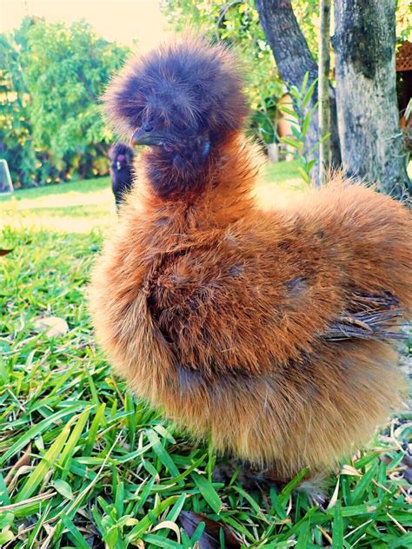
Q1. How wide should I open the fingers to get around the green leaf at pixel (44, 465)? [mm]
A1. 9 millimetres

